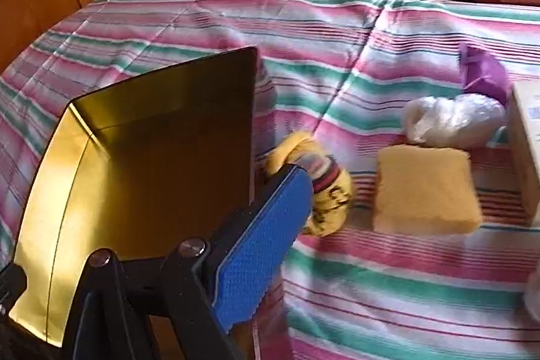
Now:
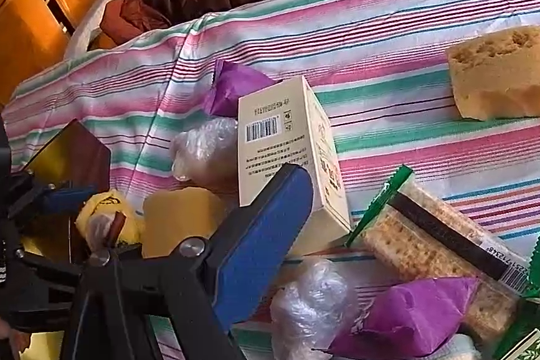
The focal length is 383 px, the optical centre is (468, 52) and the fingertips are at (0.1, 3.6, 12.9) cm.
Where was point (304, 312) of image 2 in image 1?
out of view
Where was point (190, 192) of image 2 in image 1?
[448, 152]
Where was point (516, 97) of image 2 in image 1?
out of view
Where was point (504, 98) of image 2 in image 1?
out of view
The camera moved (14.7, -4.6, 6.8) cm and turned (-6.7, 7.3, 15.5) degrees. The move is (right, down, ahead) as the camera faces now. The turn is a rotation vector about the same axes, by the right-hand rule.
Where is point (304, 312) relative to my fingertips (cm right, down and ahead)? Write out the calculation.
Match in image 1: out of view, so can't triangulate
Estimated depth ≈ 14.0 cm
Right of the camera ≈ -7.9 cm
Down from the camera ≈ 12.5 cm
Offset = (right, down, depth) − fingertips = (-7.9, 12.5, 14.0) − (0.1, 3.6, 12.9) = (-8.0, 8.9, 1.1) cm
Between the fingers? no
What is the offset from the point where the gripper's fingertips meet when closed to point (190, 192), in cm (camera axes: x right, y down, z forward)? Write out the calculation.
Match in image 1: (448, 152)
Lens distortion: too large to triangulate
Estimated depth ≈ 18.4 cm
Right of the camera ≈ -17.7 cm
Down from the camera ≈ 8.9 cm
Offset = (right, down, depth) − fingertips = (-17.7, 8.9, 18.4) − (0.1, 3.6, 12.9) = (-17.8, 5.3, 5.5) cm
Between the fingers? no
